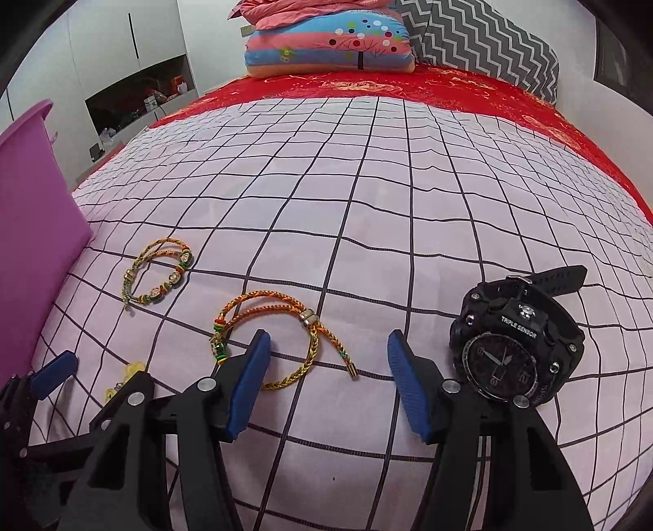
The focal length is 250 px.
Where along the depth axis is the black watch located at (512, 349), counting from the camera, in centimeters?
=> 7.4
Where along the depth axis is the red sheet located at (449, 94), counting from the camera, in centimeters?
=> 48.1
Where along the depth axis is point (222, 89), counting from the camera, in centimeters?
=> 76.5
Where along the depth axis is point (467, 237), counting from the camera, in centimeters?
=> 15.5
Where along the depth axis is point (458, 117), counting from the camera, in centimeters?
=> 33.1
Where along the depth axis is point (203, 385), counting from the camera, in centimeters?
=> 7.2
